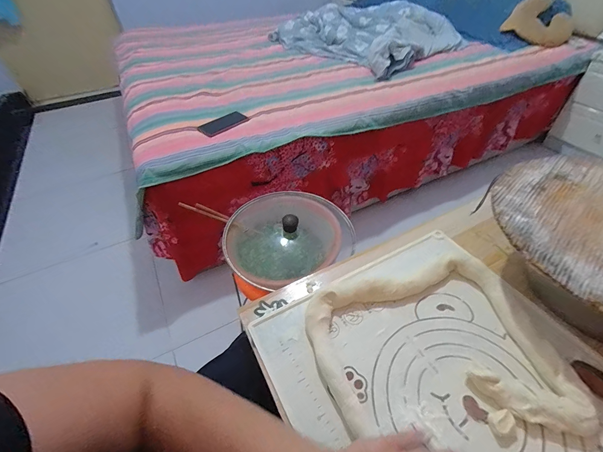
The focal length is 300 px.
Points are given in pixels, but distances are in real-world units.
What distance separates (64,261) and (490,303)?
5.035ft

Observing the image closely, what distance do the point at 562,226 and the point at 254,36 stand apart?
70.88 inches

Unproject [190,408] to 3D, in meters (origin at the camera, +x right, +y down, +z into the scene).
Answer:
(-0.107, 0.176, 0.290)

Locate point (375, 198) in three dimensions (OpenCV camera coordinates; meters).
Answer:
(0.340, -0.127, 1.375)

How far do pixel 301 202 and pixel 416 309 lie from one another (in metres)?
0.443

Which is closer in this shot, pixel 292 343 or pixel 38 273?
pixel 292 343

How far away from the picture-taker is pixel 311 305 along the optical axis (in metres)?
0.452

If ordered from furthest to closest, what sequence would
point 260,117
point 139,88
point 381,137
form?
1. point 139,88
2. point 381,137
3. point 260,117

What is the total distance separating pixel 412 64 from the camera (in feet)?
4.434

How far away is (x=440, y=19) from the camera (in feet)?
5.257

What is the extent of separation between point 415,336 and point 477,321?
0.328 feet

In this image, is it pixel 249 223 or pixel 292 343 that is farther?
pixel 249 223

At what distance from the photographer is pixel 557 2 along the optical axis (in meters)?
1.521

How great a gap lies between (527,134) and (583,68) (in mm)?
358

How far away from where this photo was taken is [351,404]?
0.360 m

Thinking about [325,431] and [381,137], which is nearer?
[325,431]

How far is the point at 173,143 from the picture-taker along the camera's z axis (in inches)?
37.14

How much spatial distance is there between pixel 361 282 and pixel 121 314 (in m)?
1.256

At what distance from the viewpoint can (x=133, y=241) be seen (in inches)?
51.37

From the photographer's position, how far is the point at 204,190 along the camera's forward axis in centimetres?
95.0

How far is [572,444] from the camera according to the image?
0.342 metres

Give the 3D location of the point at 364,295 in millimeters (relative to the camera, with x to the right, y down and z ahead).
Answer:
(100, 109, 474)

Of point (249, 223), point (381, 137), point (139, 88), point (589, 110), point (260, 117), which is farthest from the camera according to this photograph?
point (589, 110)
